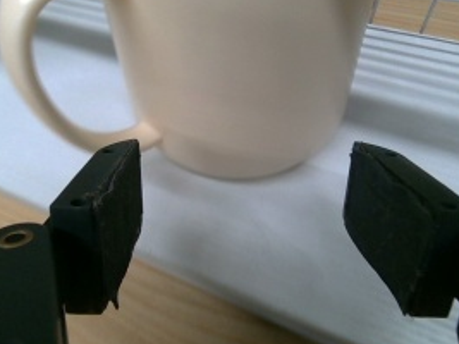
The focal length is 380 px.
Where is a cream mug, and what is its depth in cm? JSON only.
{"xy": [238, 23], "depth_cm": 8.7}
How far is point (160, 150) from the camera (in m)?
0.142
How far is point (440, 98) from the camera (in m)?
0.156
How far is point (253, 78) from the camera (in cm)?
9.9
